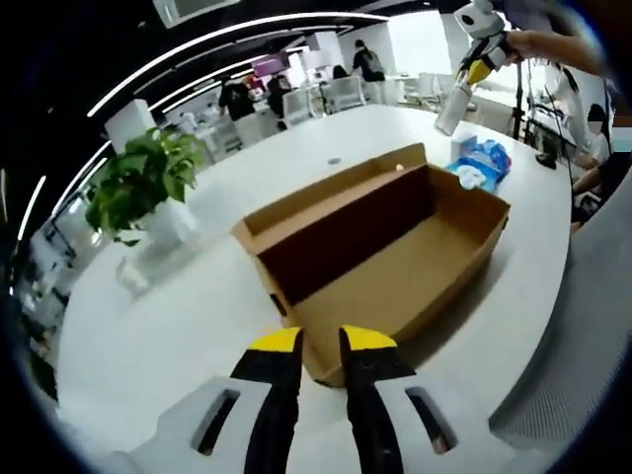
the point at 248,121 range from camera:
2.3 m.
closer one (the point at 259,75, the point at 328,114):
The point at 259,75.
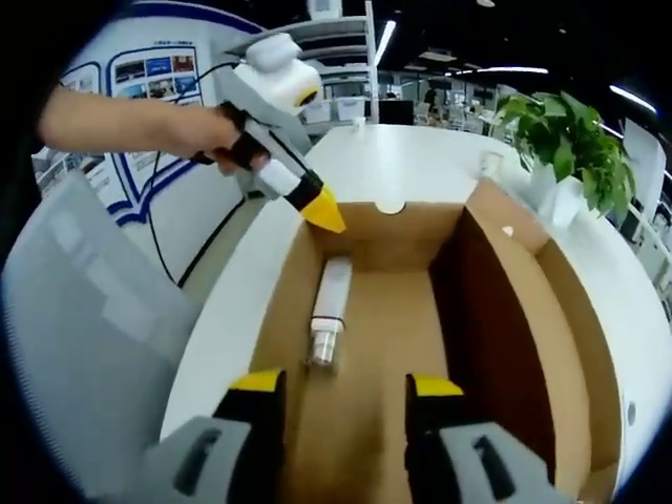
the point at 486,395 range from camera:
0.1 m.
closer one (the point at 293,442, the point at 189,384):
The point at 293,442.
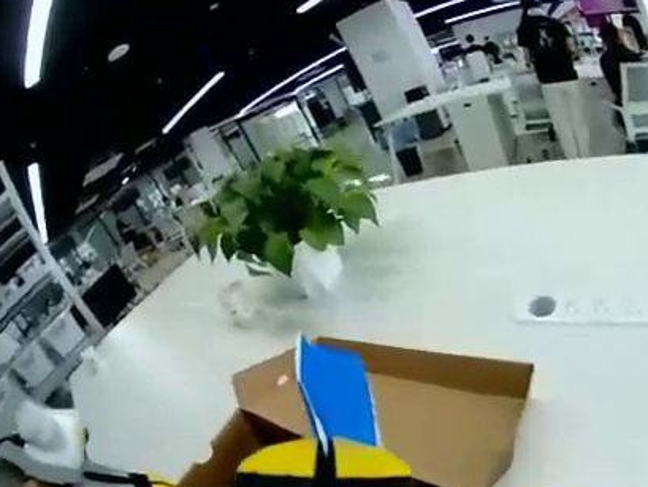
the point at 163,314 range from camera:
1.1 m.
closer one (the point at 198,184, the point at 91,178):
The point at 91,178.
